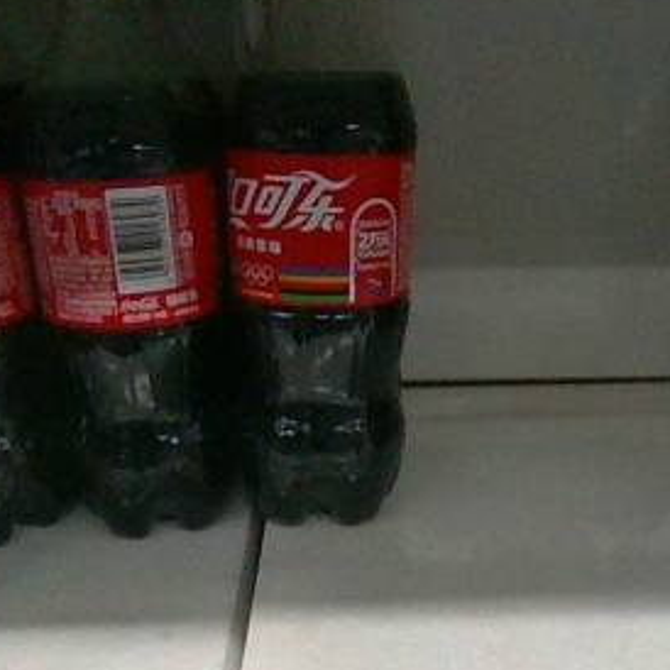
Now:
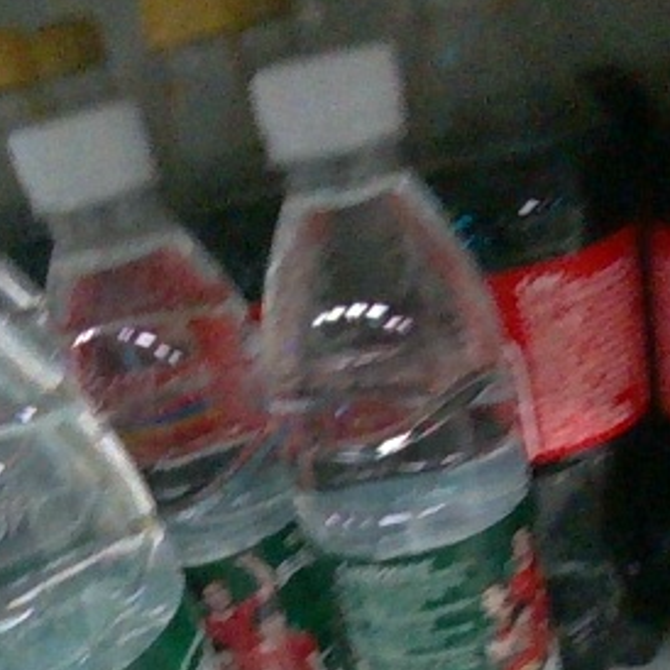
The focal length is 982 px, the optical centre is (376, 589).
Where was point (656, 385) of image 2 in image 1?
[37, 297]
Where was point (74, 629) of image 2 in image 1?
out of view
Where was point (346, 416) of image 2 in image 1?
out of view
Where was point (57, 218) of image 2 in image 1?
out of view
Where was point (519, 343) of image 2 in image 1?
out of view
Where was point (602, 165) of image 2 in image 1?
out of view
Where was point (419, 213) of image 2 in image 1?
out of view
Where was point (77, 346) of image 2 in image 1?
out of view
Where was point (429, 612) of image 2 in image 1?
out of view
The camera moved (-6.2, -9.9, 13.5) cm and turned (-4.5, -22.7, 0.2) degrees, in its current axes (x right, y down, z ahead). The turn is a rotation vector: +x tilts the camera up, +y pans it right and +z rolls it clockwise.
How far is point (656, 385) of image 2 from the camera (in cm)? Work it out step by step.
Match in image 1: (37, 297)
Lens distortion: small
Without the rotation = (37, 297) rotated by (4.5, 22.7, -0.2) degrees = (434, 229)
Parallax in x = 434 - 656 = -222 px
Pixels from centre = 434 - 376 = 58 px
Depth = (focal length * move right - pixels from centre * move ahead) / parallax = (982 * (-6.2) - 58 * 13.5) / (-222) = (-6088.4 - 783) / (-222) = -6871.4 / (-222) = 31.0 cm
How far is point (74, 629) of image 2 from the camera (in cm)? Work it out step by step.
Match in image 1: out of view, so can't triangulate
Depth: about 20.0 cm
